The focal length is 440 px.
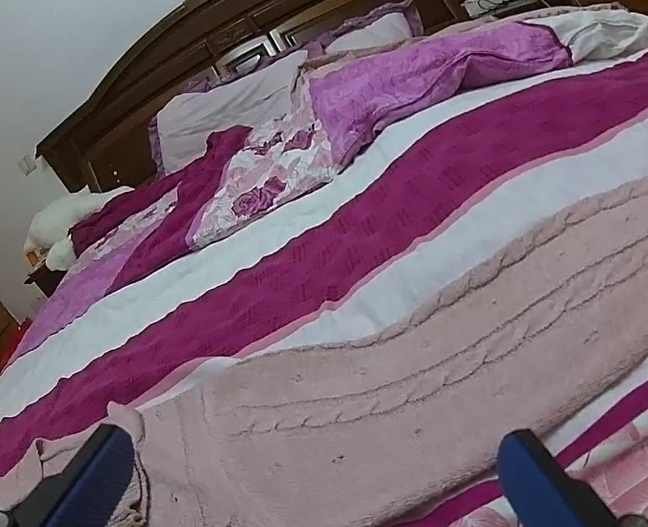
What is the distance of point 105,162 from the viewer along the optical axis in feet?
5.647

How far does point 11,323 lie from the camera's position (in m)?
2.094

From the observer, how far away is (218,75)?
1628mm

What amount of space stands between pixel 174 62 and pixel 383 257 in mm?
1664

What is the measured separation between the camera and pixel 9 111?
5.395ft

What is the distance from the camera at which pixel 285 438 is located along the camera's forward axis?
0.845 feet

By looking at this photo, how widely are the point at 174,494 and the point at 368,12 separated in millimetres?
1726

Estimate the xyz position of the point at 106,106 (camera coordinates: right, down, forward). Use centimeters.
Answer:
(-93.8, -71.0, 167.7)

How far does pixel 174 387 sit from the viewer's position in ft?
1.225

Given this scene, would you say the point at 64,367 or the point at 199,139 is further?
the point at 199,139

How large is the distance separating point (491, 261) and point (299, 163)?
1.544ft

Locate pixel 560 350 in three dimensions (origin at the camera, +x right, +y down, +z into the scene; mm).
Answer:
(112, 39, 183)

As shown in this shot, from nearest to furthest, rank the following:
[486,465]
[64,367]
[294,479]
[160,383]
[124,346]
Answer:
[486,465]
[294,479]
[160,383]
[124,346]
[64,367]

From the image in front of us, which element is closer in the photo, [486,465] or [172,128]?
[486,465]

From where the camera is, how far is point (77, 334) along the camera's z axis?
2.351ft

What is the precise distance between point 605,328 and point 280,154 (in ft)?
2.255

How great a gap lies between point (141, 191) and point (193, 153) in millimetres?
244

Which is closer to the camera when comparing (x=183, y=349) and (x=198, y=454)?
(x=198, y=454)

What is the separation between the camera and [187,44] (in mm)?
1607

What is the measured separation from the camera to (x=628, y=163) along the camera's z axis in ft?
0.833

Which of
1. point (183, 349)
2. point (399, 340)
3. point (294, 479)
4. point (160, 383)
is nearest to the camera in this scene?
point (294, 479)

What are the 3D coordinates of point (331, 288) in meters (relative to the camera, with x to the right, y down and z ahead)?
(0.006, 0.022, 0.380)

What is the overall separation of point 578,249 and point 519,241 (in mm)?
43
